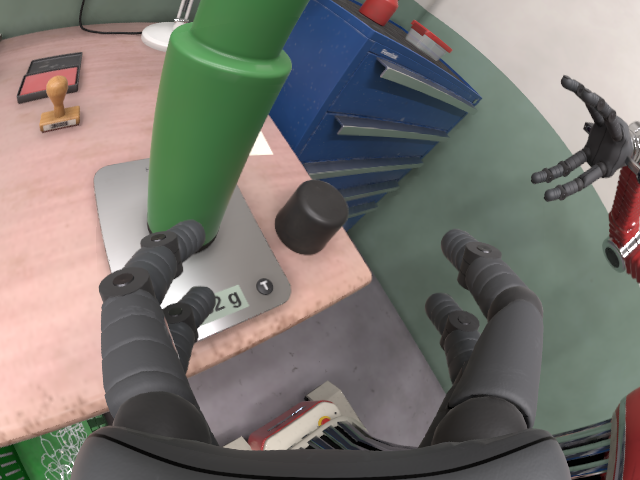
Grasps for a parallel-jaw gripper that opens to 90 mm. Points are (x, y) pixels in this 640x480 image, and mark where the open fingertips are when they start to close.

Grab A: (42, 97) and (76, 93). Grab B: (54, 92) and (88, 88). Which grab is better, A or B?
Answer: A

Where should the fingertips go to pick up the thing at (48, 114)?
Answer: [[37, 102], [78, 93]]

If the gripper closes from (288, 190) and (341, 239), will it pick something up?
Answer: Yes

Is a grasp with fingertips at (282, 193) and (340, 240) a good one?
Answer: Yes

